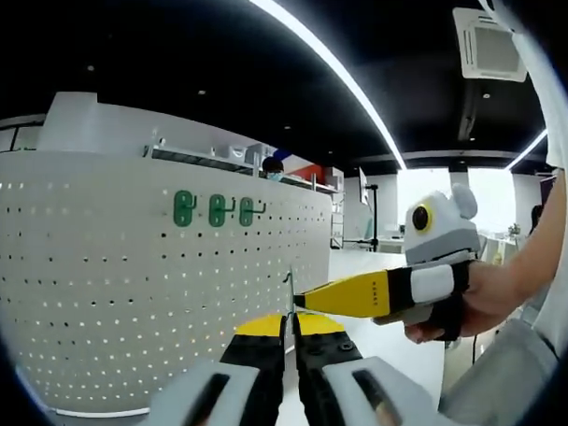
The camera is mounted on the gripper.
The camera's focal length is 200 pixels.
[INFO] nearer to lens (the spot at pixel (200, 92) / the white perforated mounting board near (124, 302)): white perforated mounting board near (124, 302)
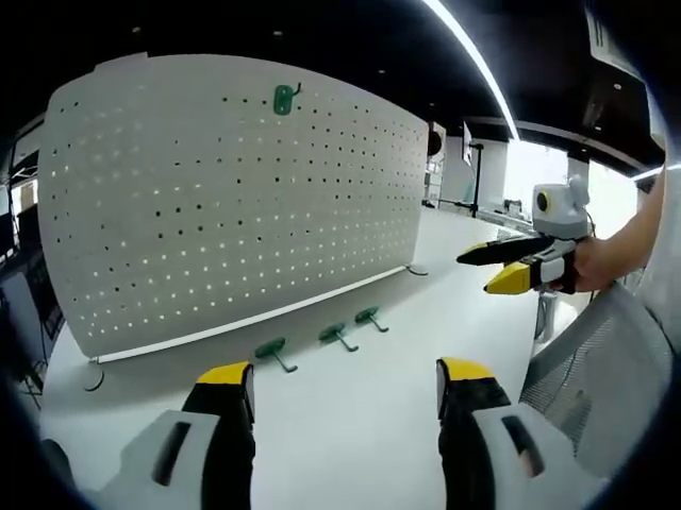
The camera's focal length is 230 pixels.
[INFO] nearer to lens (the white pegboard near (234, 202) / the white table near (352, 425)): white table
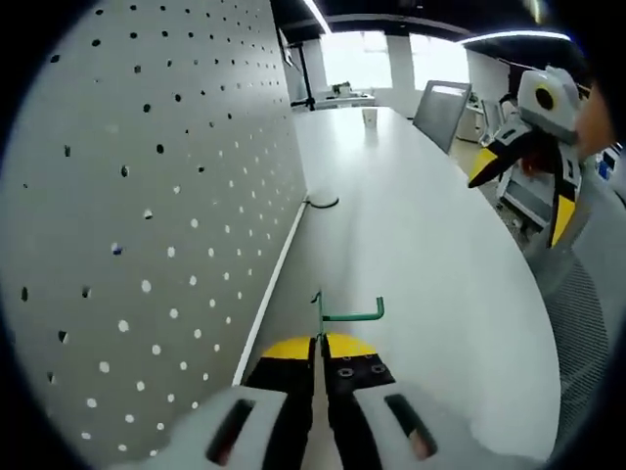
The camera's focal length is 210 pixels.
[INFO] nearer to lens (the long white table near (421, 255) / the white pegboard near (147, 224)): white pegboard
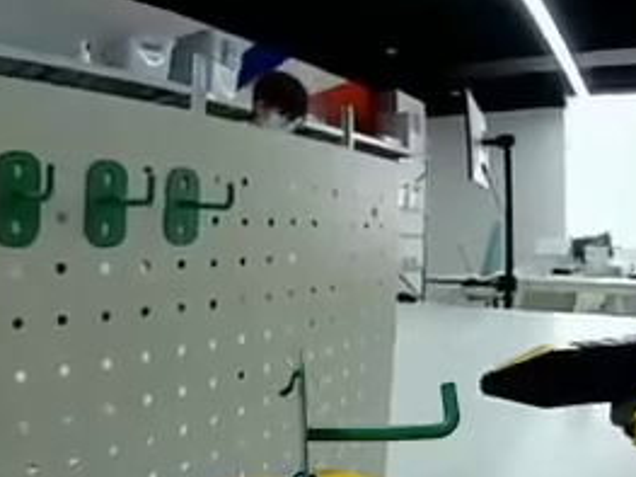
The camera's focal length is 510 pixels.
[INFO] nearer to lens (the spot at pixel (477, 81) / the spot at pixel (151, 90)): spot at pixel (151, 90)
